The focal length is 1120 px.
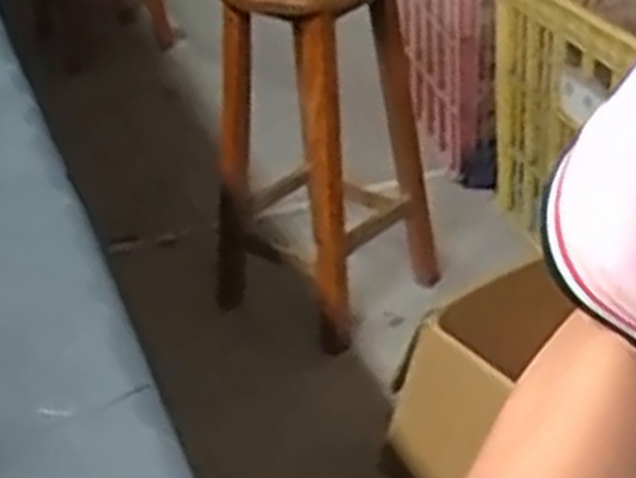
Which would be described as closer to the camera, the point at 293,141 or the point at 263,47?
the point at 263,47

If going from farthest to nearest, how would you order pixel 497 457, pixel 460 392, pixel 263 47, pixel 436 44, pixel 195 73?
pixel 195 73 → pixel 436 44 → pixel 263 47 → pixel 460 392 → pixel 497 457

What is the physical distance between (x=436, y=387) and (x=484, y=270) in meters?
0.823

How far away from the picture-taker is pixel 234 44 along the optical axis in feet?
5.144

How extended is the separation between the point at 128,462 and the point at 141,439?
1.3 cm

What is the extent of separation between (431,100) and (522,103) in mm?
251

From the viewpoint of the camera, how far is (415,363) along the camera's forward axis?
1.234 m

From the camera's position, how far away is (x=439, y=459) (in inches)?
49.54

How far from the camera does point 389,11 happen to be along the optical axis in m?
1.644

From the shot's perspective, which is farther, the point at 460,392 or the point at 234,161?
the point at 234,161

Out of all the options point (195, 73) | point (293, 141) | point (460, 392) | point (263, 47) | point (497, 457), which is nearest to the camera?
point (497, 457)

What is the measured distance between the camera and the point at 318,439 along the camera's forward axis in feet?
5.477

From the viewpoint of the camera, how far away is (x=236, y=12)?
5.072 feet

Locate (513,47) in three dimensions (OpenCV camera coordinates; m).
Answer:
(0.336, -0.328, 1.926)

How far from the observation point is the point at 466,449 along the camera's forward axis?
126.6 centimetres

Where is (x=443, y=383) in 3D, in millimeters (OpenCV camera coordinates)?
(142, 162, 1246)

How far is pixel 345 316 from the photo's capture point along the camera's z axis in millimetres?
1812

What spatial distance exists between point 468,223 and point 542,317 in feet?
2.501

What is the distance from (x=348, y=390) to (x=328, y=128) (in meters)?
0.440

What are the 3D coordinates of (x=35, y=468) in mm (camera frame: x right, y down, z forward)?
(-128, 104, 510)

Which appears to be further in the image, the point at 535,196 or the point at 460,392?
the point at 535,196

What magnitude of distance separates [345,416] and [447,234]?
1.501 feet

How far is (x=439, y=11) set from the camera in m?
2.104
